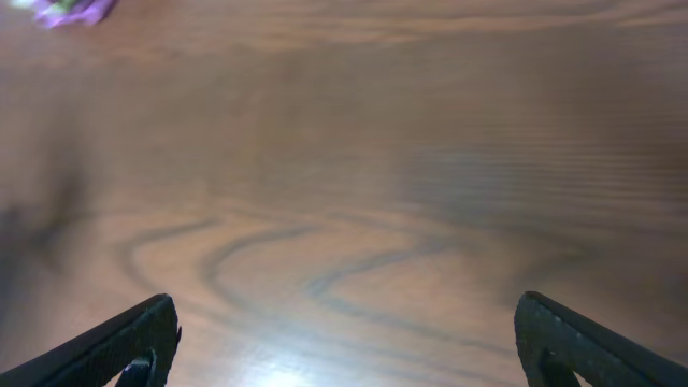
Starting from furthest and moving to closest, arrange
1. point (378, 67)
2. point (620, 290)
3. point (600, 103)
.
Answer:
point (378, 67) → point (600, 103) → point (620, 290)

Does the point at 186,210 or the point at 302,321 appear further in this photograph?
the point at 186,210

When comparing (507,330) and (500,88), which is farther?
(500,88)

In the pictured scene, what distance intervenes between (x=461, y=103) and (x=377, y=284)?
0.156m

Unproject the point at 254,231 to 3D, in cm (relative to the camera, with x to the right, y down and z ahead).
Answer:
(-7.2, 3.3, 29.1)

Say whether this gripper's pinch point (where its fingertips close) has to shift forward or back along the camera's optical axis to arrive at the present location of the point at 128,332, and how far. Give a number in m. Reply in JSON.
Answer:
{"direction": "back", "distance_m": 0.018}

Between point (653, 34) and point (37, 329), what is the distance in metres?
0.568

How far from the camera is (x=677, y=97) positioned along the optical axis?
0.779 feet

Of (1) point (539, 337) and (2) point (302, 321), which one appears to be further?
(2) point (302, 321)

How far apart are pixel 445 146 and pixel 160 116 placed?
0.288 meters

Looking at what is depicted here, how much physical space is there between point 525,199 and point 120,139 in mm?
388

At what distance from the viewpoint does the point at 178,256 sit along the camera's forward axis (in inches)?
11.93

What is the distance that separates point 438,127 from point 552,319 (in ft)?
0.714

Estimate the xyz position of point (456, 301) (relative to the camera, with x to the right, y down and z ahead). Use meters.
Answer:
(0.078, 0.074, 0.234)

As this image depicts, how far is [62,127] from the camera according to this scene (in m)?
0.399

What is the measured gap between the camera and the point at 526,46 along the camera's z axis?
0.917ft

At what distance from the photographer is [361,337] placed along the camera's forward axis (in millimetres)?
243

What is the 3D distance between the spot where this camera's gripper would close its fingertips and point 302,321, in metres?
0.175

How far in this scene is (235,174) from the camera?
0.314 m

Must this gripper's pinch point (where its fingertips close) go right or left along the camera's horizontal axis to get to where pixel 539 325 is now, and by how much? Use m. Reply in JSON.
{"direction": "right", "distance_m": 0.047}

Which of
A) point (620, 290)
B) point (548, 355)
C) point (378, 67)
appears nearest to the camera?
point (548, 355)

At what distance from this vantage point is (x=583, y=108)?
25.2 centimetres

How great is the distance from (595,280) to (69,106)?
53.9 centimetres

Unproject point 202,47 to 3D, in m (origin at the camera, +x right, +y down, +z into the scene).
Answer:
(-0.152, -0.158, 0.380)

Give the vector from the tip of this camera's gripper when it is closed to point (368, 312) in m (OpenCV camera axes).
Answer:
(0.020, 0.050, 0.152)

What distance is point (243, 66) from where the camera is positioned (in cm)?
35.5

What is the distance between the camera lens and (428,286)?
0.242 m
